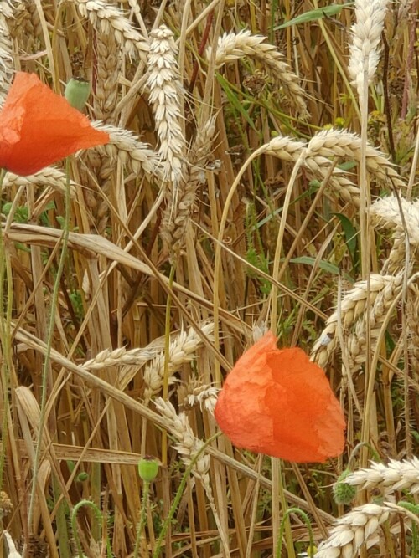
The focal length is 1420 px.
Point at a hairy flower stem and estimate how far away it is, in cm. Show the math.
Pixel: (50, 345)
Edges: (30, 531), (68, 157)
Apparent size = √((68 − 30)² + (531 − 157)²) = 376 px
Actual size ≈ 19.9 cm
Depth = focal length × actual size ÷ apparent size = 1420 × 19.9 ÷ 376 = 75.2 cm
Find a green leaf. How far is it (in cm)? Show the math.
Pixel: (321, 265)
Edges: (292, 258), (353, 278)
Apparent size = √((353 − 292)² + (278 − 258)²) = 64 px
Actual size ≈ 4.5 cm
Depth = focal length × actual size ÷ apparent size = 1420 × 4.5 ÷ 64 = 99.8 cm
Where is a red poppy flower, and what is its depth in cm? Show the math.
Pixel: (280, 405)
Edges: (233, 368), (340, 452)
Apparent size = √((340 − 233)² + (452 − 368)²) = 136 px
Actual size ≈ 6.6 cm
Depth = focal length × actual size ÷ apparent size = 1420 × 6.6 ÷ 136 = 68.9 cm
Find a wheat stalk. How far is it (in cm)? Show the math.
Pixel: (167, 100)
Edges: (160, 27), (175, 187)
Apparent size = √((175 − 160)² + (187 − 27)²) = 161 px
Actual size ≈ 9.3 cm
Depth = focal length × actual size ÷ apparent size = 1420 × 9.3 ÷ 161 = 82.0 cm
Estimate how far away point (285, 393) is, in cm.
67.7
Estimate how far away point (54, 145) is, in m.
0.70
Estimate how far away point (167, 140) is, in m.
0.80
